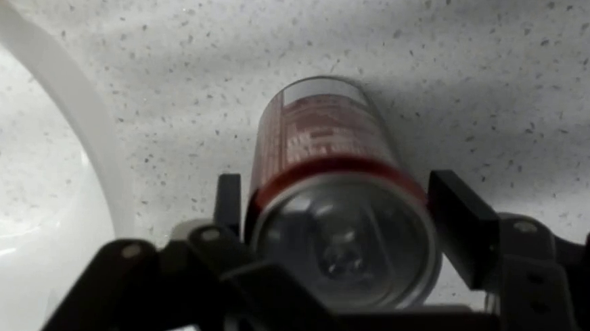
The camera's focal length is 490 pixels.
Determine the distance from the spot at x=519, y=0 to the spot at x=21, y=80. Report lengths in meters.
They're about 0.224 meters apart.
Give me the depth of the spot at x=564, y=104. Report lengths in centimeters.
23.5 centimeters or so.
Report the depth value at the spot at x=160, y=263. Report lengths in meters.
It's roughly 0.117 meters from the lens.
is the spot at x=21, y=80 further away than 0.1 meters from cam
Yes
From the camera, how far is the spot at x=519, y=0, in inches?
Roughly 8.5 inches.
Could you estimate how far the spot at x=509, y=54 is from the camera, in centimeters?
I'd estimate 22.5 centimeters.
